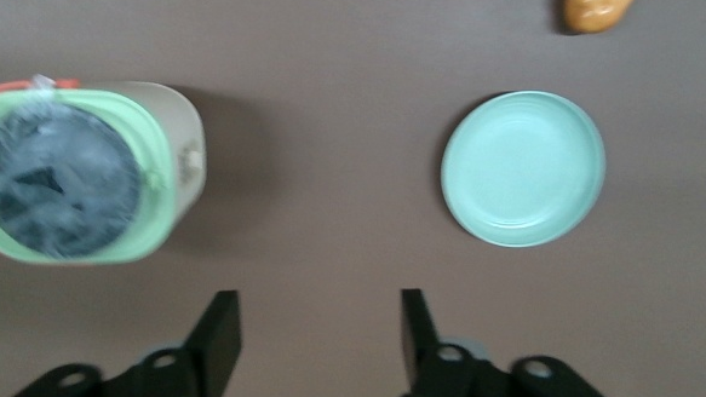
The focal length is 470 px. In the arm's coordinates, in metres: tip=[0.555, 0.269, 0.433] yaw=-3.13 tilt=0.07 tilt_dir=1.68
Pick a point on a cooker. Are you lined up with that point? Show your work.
Cooker: at (81, 172)
Going straight down, the gripper lands at: (344, 112)
Offset right in the image ≈ -0.221 m
Offset up in the image ≈ -0.019 m
Image right, in the arm's axes = (cos(yaw), sin(yaw)) = (cos(-3.13), sin(-3.13)) = (-1.000, -0.012)
Image up, in the arm's axes = (-sin(yaw), cos(yaw)) = (0.012, -1.000)
Move = offset right × image right + offset up × image up = -0.221 × (-1.000, -0.012) + (-0.019) × (0.012, -1.000) = (0.221, 0.022) m
Target = tip + move = (0.555, 0.269) + (0.221, 0.022) = (0.776, 0.291) m
Distance to move = √(0.221² + 0.022²) = 0.222 m
Lined up (within 0.02 m)? 0.222 ≥ 0.02, so no
